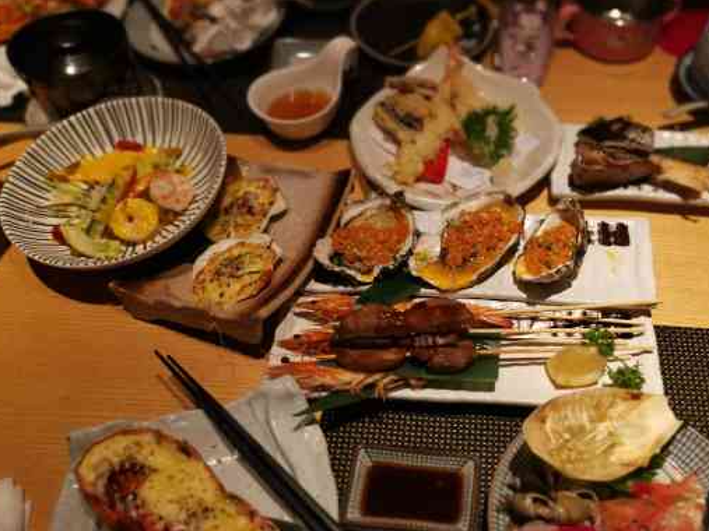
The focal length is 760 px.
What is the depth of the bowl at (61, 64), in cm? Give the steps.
Endpoints: (15, 72), (122, 24)
Physical span ≈ 11.8 cm
Apparent span = √((122 - 15)² + (72 - 24)²) = 117 px
Distance from the camera = focal length · physical span / apparent span = 760 · 11.8 / 117 = 76.6 cm
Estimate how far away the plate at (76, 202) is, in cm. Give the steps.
Endpoints: (3, 180), (223, 180)
Physical span ≈ 19.6 cm
Apparent span = 223 - 3 = 220 px
Distance from the camera = focal length · physical span / apparent span = 760 · 19.6 / 220 = 67.7 cm
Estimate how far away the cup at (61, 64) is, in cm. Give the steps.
Endpoints: (15, 72), (122, 23)
Physical span ≈ 11.8 cm
Apparent span = √((122 - 15)² + (72 - 23)²) = 118 px
Distance from the camera = focal length · physical span / apparent span = 760 · 11.8 / 118 = 76.0 cm
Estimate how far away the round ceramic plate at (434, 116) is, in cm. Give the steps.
Endpoints: (349, 130), (561, 130)
Physical span ≈ 20.5 cm
Apparent span = 561 - 349 = 212 px
Distance from the camera = focal length · physical span / apparent span = 760 · 20.5 / 212 = 73.5 cm
